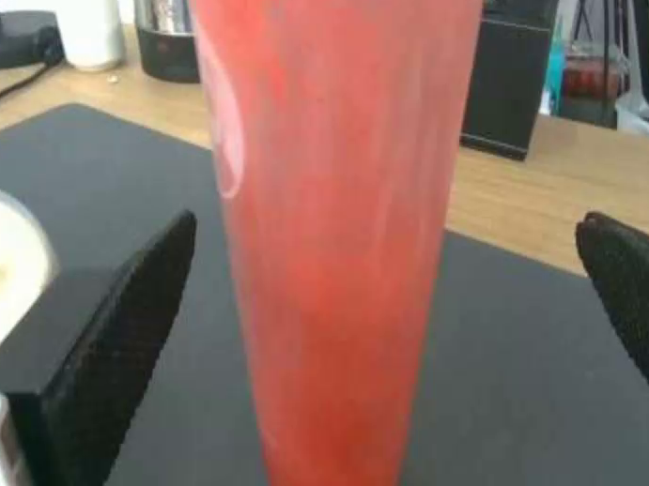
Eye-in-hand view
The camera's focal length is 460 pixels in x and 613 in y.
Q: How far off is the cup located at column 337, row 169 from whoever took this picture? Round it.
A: approximately 10 cm
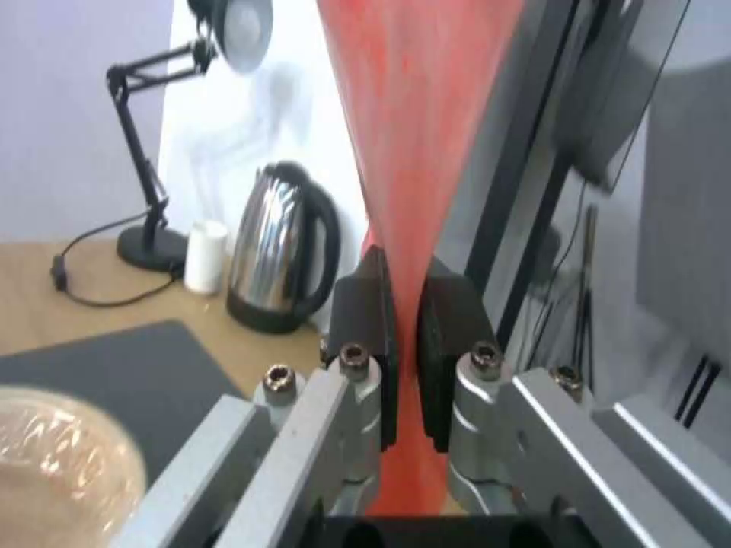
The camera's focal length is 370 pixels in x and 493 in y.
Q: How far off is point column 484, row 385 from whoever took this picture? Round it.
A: approximately 9 cm
